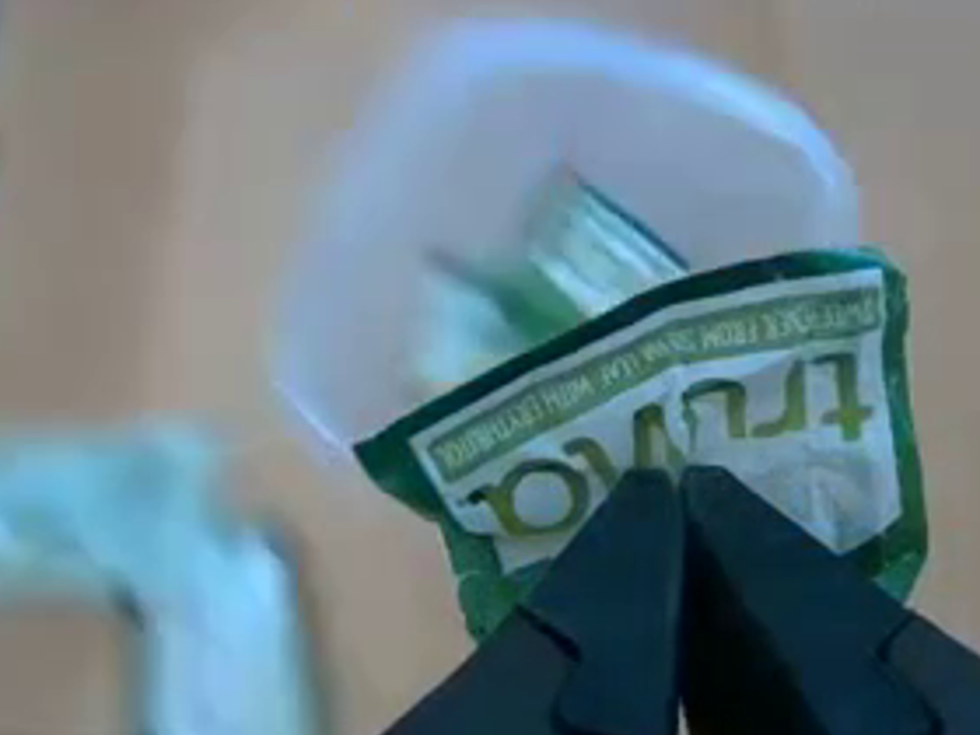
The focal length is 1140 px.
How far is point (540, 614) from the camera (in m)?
0.073
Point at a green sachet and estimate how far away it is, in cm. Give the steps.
Pixel: (736, 376)
Edges: (370, 468), (907, 419)
Size in the image = √((907 − 370)² + (468 − 419)²) = 539 px
True size ≈ 5.1 cm
Distance = focal length × true size ÷ size in the image = 1140 × 5.1 ÷ 539 = 10.8 cm
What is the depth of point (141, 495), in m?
0.238
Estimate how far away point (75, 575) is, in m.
0.232
